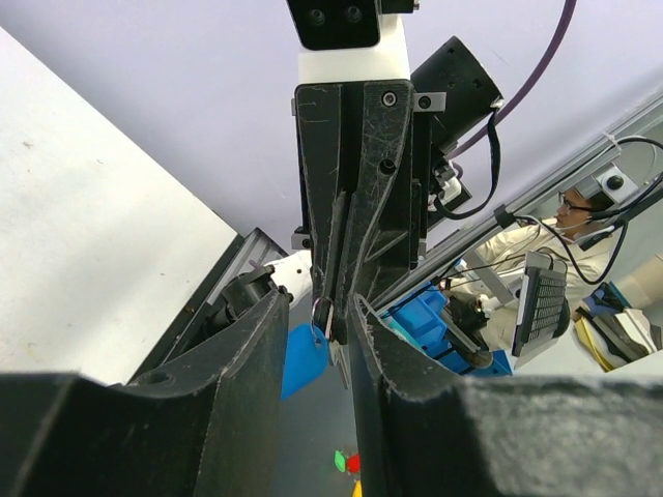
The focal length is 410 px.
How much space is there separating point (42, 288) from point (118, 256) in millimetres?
116

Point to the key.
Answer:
(339,361)

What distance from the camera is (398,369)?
7.9 centimetres

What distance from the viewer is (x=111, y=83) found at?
29.98 inches

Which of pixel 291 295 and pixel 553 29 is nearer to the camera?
pixel 291 295

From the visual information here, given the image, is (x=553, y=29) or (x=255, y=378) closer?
(x=255, y=378)

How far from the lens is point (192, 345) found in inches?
22.56

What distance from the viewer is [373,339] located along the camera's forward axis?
9.7cm

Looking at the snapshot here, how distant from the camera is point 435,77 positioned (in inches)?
10.46

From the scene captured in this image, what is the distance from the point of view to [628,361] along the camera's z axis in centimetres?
221.9

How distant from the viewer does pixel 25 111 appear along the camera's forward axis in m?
0.613

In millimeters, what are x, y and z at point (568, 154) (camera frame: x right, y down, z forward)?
(410, -169, 692)

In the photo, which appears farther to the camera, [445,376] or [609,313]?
[609,313]

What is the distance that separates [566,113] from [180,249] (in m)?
0.675

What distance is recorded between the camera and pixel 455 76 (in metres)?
0.261

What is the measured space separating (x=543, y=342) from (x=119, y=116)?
92.4 cm

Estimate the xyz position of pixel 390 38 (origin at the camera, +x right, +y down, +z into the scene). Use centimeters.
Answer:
(3.1, -10.9, 20.6)

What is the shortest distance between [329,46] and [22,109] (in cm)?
62.5
